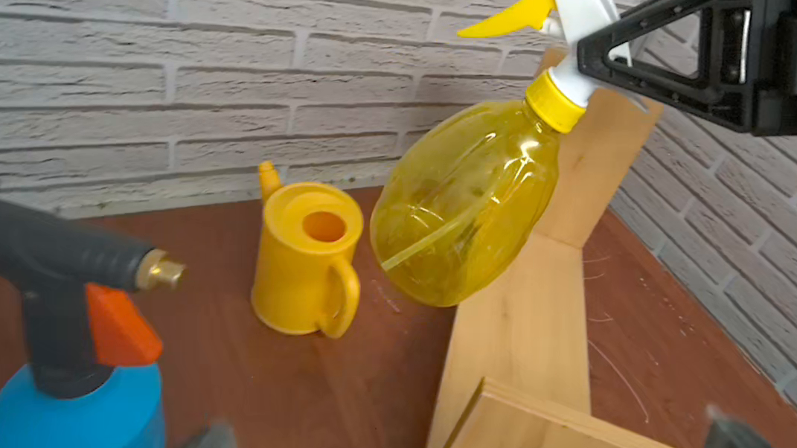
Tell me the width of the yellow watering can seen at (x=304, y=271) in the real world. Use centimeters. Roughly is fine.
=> My estimate is 9 cm.
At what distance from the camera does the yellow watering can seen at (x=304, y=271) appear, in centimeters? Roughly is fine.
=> 47 cm or so.
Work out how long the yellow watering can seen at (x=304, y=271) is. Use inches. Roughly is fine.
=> Approximately 6 in.
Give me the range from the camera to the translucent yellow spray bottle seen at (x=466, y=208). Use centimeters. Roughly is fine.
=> Its depth is about 27 cm.
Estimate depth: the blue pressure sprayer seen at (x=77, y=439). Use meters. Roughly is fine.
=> The depth is 0.31 m.
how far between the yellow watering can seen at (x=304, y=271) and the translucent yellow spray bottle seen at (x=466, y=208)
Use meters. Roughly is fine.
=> I get 0.27 m.
